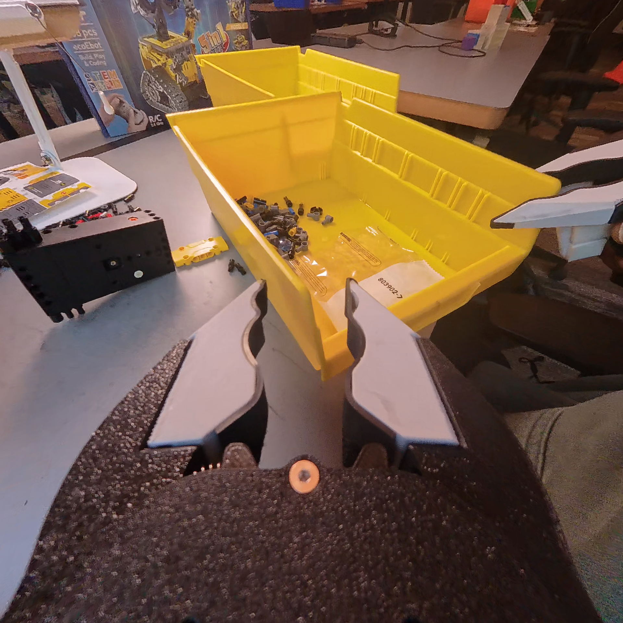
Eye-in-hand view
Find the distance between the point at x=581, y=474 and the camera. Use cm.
15.5 centimeters
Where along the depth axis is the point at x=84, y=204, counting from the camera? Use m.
0.338 meters
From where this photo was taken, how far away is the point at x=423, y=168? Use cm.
26.6 centimeters
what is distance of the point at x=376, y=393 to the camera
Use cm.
7.4 centimeters
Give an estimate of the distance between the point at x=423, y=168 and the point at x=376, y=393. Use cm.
27.2 centimeters
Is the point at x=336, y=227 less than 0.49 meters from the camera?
Yes
